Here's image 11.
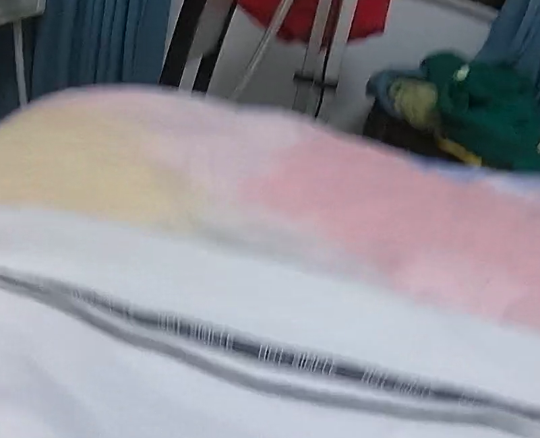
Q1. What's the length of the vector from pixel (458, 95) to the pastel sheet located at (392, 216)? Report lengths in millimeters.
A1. 967 millimetres

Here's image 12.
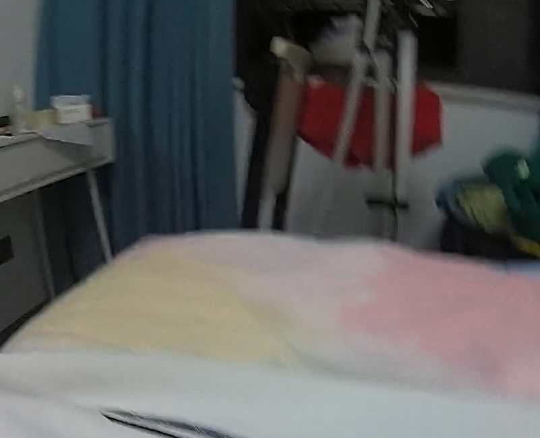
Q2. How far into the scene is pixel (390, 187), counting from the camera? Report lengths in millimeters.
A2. 1222 millimetres

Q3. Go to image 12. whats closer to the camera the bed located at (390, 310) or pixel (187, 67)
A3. the bed located at (390, 310)

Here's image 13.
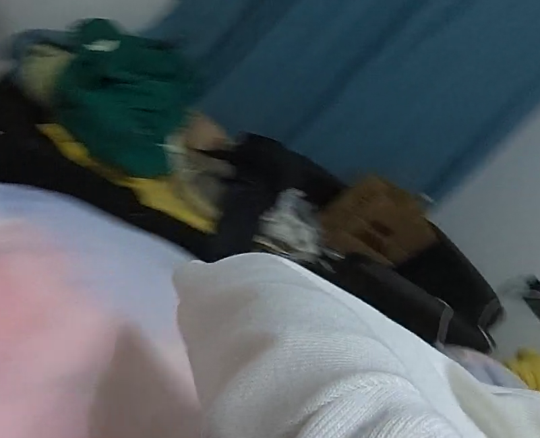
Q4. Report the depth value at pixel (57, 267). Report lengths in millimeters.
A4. 414 millimetres

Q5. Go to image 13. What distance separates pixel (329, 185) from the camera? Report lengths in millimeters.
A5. 1858 millimetres

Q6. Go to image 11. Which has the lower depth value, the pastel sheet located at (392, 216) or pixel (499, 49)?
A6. the pastel sheet located at (392, 216)

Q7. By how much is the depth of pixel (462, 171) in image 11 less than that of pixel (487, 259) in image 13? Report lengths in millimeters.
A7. 1210 millimetres

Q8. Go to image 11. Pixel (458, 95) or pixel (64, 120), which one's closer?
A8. pixel (64, 120)

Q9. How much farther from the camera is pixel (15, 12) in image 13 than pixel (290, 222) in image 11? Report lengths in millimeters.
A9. 871 millimetres

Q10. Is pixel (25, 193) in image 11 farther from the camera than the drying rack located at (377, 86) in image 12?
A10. no

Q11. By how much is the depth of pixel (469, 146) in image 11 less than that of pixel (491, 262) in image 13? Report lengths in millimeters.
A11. 562 millimetres

